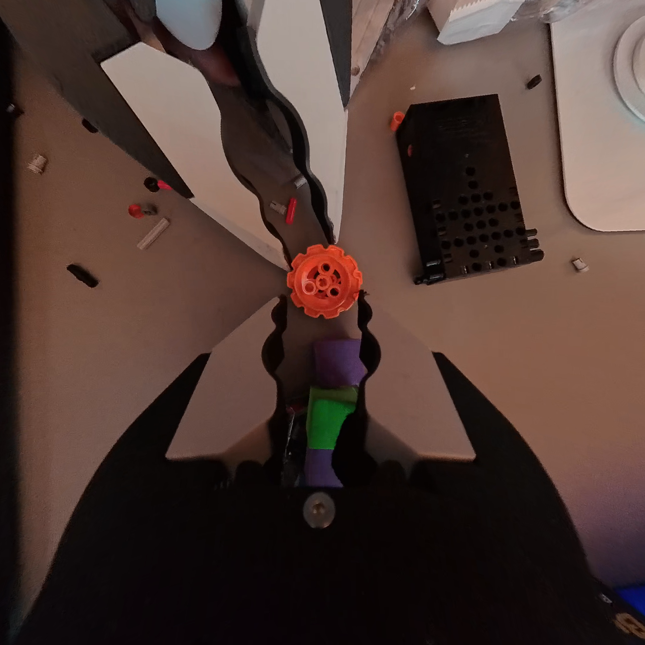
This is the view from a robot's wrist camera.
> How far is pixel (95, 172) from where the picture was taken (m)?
0.163 metres
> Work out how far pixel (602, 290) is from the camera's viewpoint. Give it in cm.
19.3 centimetres
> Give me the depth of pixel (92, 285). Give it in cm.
15.7 centimetres
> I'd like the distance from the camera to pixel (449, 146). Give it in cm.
16.1 centimetres
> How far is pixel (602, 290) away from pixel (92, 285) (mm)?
336 millimetres
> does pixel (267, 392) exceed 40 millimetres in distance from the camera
yes
